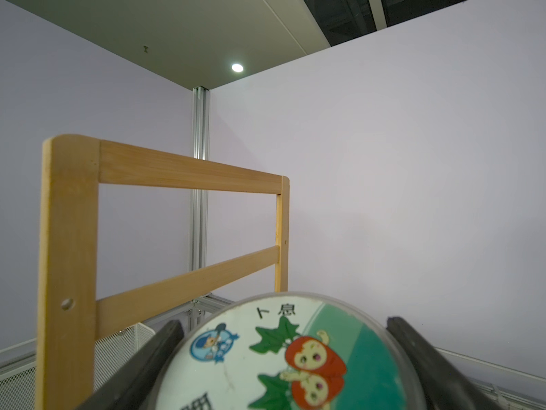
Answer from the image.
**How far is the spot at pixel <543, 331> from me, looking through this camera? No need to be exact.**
29 cm

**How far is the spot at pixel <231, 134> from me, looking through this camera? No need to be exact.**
60 cm

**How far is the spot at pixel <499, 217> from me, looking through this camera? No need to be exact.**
32 cm

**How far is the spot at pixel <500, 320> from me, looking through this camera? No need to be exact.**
32 cm

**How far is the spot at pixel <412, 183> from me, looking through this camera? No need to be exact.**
38 cm

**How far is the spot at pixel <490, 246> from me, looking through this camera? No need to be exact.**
32 cm

